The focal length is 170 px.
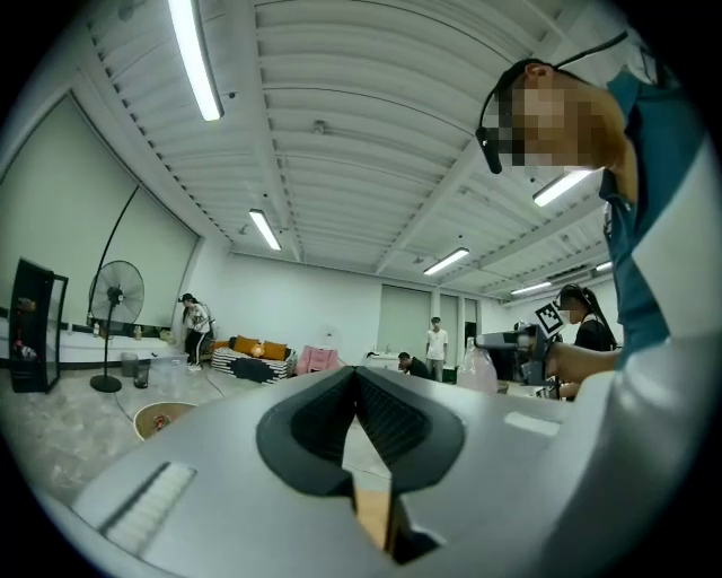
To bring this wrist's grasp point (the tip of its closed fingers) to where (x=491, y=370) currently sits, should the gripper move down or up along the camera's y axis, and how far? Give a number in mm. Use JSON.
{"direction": "down", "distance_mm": 100}

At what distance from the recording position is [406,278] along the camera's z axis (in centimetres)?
451.5

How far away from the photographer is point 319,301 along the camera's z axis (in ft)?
13.32

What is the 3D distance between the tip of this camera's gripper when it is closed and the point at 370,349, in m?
4.14

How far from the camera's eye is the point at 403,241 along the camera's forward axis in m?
2.69

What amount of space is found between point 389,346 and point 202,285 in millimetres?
4666

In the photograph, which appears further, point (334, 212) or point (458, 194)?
point (334, 212)

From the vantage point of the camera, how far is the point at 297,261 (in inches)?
158.85

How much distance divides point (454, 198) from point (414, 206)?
0.53 m

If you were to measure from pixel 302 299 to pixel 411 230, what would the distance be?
2.89m

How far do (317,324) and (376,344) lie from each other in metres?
1.50

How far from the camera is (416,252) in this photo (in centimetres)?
336.7

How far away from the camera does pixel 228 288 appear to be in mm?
3696

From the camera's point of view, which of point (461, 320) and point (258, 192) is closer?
point (258, 192)

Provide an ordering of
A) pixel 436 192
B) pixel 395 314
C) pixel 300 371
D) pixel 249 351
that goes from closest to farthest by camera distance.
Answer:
pixel 436 192 → pixel 300 371 → pixel 249 351 → pixel 395 314

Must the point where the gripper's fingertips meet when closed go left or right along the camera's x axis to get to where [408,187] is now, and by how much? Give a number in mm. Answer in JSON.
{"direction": "right", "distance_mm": 607}

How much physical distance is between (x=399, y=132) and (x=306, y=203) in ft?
5.28

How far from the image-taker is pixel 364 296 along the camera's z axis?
430.9 centimetres

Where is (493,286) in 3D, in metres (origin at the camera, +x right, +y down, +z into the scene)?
(4.159, -0.045, 4.439)

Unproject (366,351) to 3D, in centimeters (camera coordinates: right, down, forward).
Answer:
(19.1, 154.2, 394.8)

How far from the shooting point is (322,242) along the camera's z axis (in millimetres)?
3441

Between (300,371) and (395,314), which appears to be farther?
(395,314)

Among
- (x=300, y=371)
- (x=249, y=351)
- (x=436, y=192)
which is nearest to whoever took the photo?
(x=436, y=192)

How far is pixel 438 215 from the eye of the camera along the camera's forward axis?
2254 millimetres

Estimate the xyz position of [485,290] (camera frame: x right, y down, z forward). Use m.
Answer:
(4.059, 0.098, 4.697)

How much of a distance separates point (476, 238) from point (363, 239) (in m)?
2.07

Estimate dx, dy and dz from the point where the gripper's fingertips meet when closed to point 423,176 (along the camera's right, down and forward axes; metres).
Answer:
(0.731, -1.308, 1.548)
